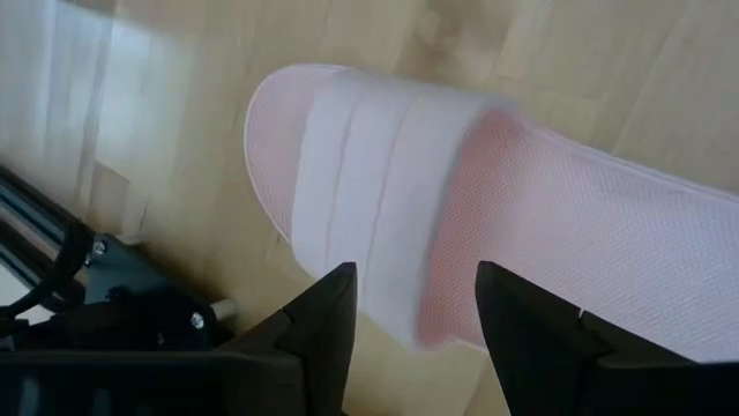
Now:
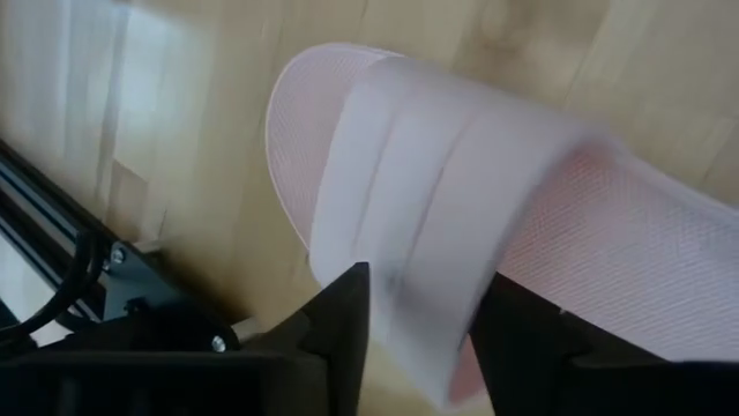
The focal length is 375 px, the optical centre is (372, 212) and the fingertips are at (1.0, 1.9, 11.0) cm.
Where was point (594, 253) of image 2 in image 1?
[515, 208]
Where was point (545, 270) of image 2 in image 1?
[479, 229]
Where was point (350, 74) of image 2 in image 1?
[314, 86]
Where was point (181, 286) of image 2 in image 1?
[162, 272]
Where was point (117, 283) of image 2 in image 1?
[98, 274]
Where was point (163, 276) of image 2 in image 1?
[144, 265]
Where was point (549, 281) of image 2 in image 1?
[485, 238]
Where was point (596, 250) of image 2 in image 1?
[516, 204]
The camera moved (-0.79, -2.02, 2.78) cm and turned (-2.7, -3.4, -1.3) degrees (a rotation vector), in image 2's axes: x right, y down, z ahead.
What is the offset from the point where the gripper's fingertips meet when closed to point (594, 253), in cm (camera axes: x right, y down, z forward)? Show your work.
Same point in image 1: (515, 208)
Lens distortion: small
With the camera's turn undone = (515, 208) rotated by (2.7, 3.4, 1.3) degrees = (542, 194)
Shift in y = 194 − 253 = -59 px
Pixels from centre = 194 − 212 = -18 px
Depth = (focal length × move down − pixels from centre × move ahead) ÷ shift = (375 × (-2.02) − (-18) × 2.78) ÷ (-59) = (-757.5 − (-50.04)) ÷ (-59) = -707.46 ÷ (-59) = 12.0 cm
Right of the camera = (x − centre x) × depth ÷ focal length = (594 − 372) × 12.0 ÷ 375 = 7.1 cm
Down from the camera = (y − centre y) × depth ÷ focal length = (253 − 212) × 12.0 ÷ 375 = 1.3 cm
Offset = (right, down, depth) − fingertips = (7.1, 1.3, 12.0) − (1.0, 1.9, 11.0) = (6.1, -0.6, 1.0) cm
If I closed now, would that point be between the fingertips? no
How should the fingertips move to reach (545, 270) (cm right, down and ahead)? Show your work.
Same point in image 1: (479, 229)
Lens distortion: small
With the camera's turn undone = (479, 229) rotated by (2.7, 3.4, 1.3) degrees = (503, 214)
Shift in y = 214 − 270 = -56 px
Pixels from centre = 214 − 212 = 2 px
Depth = (focal length × move down − pixels from centre × move ahead) ÷ shift = (375 × (-2.02) − 2 × 2.78) ÷ (-56) = (-757.5 − 5.56) ÷ (-56) = -763.06 ÷ (-56) = 13.6 cm
Right of the camera = (x − centre x) × depth ÷ focal length = (545 − 372) × 13.6 ÷ 375 = 6.3 cm
Down from the camera = (y − centre y) × depth ÷ focal length = (270 − 212) × 13.6 ÷ 375 = 2.1 cm
Offset = (right, down, depth) − fingertips = (6.3, 2.1, 13.6) − (1.0, 1.9, 11.0) = (5.3, 0.2, 2.6) cm
If I closed now, would that point be between the fingertips? no
